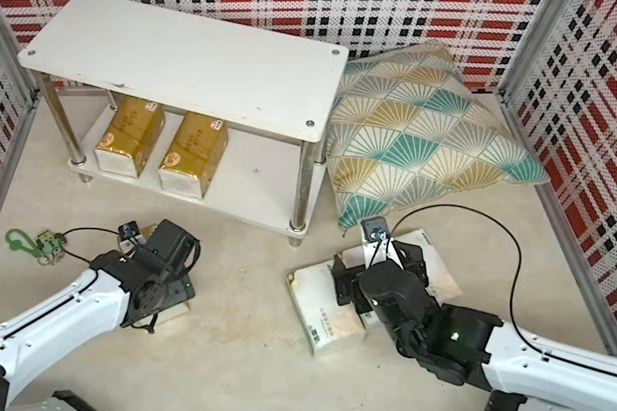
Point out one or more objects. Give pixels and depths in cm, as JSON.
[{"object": "green figure keychain", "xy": [48, 248], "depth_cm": 95.3}]
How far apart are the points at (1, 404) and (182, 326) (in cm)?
48.0
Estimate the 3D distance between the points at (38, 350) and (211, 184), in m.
0.532
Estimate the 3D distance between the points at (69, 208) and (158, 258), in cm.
42.2
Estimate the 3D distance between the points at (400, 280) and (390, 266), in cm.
3.1
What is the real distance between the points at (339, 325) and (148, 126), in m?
0.510
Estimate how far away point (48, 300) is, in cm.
53.8
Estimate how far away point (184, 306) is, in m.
0.909
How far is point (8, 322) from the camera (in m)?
0.493
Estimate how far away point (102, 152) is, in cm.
95.5
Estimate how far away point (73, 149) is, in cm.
99.6
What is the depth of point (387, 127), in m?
0.947
